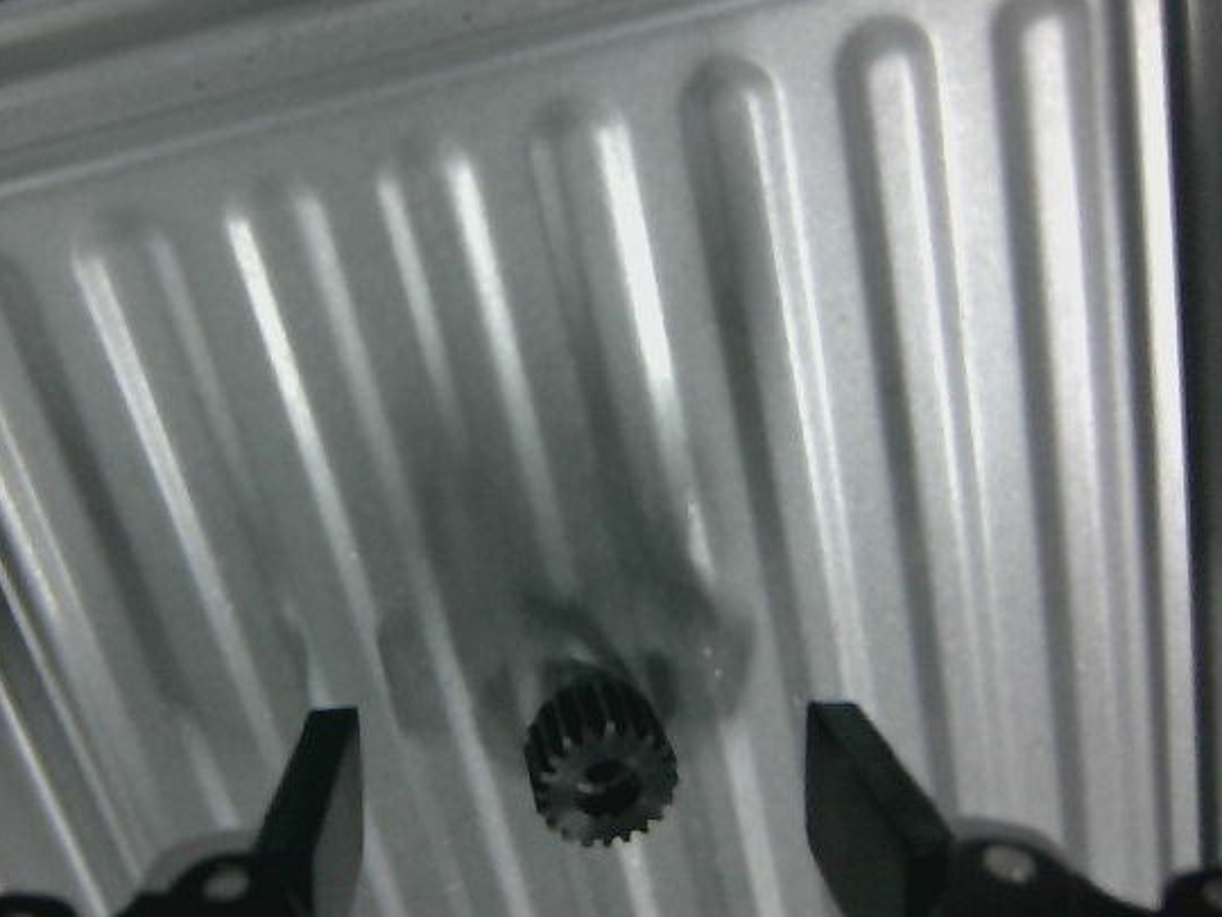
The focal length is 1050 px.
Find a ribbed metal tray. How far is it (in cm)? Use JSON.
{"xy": [625, 250], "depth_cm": 14.2}
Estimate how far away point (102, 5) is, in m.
0.126
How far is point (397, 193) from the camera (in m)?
0.138
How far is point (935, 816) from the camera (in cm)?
11.9
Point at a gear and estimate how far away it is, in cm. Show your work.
Location: (600, 757)
Opposite edges: (561, 692), (631, 832)
Size in pixels = √((631 - 561)² + (832 - 692)²) = 157 px
Physical size ≈ 2.2 cm
Distance from the camera = focal length · physical size / size in pixels = 1050 · 2.2 / 157 = 14.7 cm
